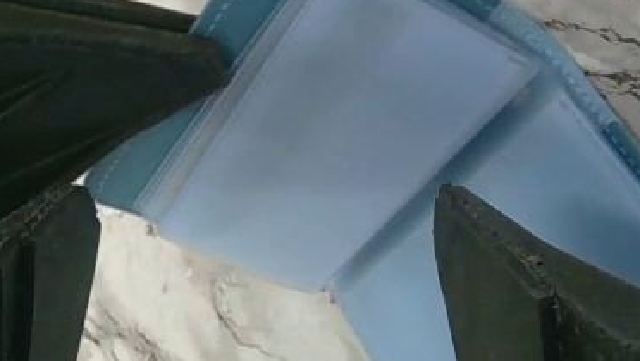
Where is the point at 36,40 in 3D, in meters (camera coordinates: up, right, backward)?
(0.028, -0.057, -0.146)

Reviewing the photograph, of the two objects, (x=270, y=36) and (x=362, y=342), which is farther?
(x=362, y=342)

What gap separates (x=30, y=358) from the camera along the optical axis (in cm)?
11.2

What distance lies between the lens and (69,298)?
0.13 metres

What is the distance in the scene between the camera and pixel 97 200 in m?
0.20

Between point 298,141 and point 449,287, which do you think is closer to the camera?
point 449,287

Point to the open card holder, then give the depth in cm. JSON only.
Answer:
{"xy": [363, 110], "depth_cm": 18.0}

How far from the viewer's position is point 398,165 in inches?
7.58

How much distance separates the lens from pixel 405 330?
21.1 cm

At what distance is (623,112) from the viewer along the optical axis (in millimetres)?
173

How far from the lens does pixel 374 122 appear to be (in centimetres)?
18.3

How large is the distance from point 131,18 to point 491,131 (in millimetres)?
91

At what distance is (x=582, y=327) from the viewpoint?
0.262ft

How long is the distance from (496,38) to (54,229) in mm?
106

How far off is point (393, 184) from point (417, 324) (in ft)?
0.13

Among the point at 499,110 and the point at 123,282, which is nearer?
the point at 499,110

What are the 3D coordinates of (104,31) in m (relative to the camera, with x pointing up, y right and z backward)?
(0.031, -0.045, -0.153)

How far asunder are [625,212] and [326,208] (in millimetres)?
73
